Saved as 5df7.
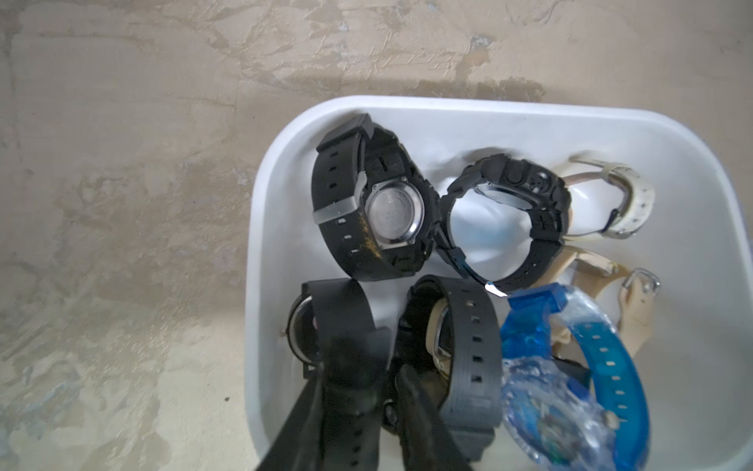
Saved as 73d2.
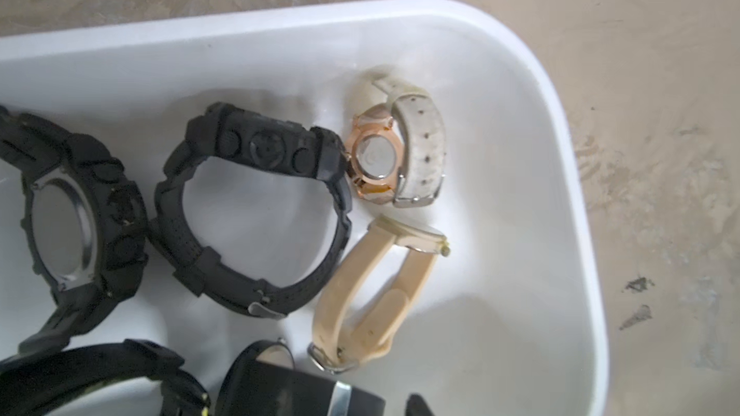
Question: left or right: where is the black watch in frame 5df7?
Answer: Right.

